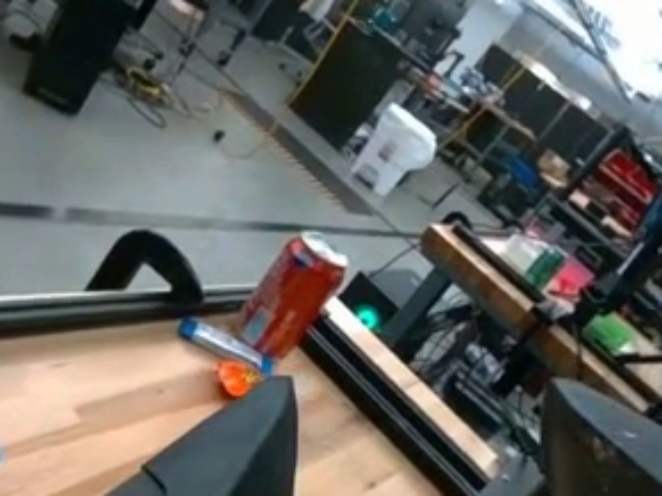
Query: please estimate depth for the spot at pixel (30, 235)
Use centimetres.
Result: 239 cm
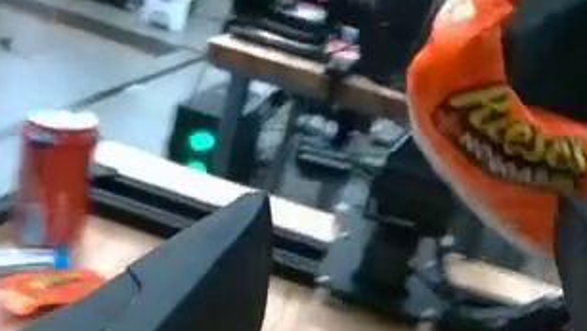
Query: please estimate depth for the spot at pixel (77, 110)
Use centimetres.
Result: 337 cm
